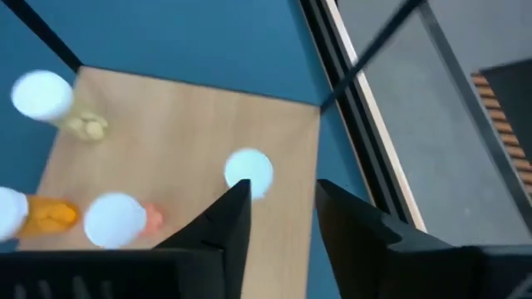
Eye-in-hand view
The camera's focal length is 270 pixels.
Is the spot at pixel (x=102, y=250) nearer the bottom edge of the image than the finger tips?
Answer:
yes
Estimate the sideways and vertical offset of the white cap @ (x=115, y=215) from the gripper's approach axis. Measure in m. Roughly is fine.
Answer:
left 0.08 meters; down 0.02 meters
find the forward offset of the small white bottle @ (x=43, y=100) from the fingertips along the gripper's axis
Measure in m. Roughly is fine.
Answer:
0.05 meters
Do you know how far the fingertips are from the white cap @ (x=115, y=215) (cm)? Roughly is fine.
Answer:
9 centimeters
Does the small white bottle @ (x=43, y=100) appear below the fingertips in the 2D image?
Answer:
no
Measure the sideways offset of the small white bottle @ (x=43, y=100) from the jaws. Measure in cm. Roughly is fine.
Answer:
left 13 centimeters
